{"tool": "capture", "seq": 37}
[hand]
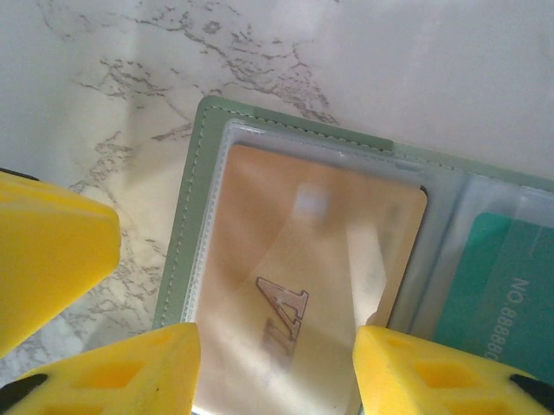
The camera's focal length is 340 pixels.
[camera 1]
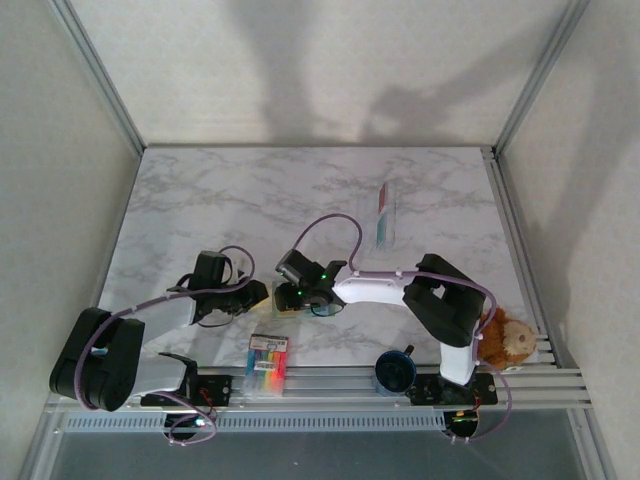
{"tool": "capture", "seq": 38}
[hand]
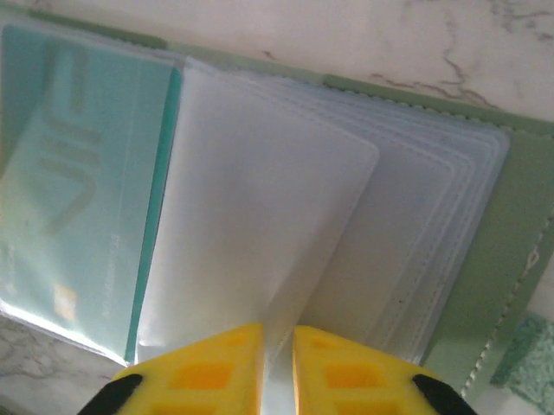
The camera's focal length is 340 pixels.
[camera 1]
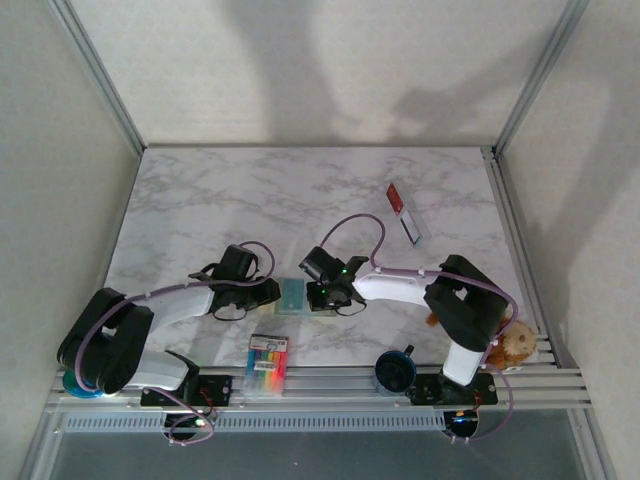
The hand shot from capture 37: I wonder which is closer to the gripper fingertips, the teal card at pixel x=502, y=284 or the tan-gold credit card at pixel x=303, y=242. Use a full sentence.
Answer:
Between the teal card at pixel x=502, y=284 and the tan-gold credit card at pixel x=303, y=242, the end effector is closest to the tan-gold credit card.
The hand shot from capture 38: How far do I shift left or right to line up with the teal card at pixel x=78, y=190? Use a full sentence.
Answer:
Taken left-right from the claw, the teal card at pixel x=78, y=190 is located 2.3 in left.
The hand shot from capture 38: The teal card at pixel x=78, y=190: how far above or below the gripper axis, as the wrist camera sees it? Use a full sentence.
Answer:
Looking through the wrist camera, the vertical separation between the gripper's forward line and the teal card at pixel x=78, y=190 is 1.4 in up.
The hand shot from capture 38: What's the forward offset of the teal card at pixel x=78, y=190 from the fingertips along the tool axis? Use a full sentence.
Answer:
The approach depth from the fingertips to the teal card at pixel x=78, y=190 is about 0.9 in.
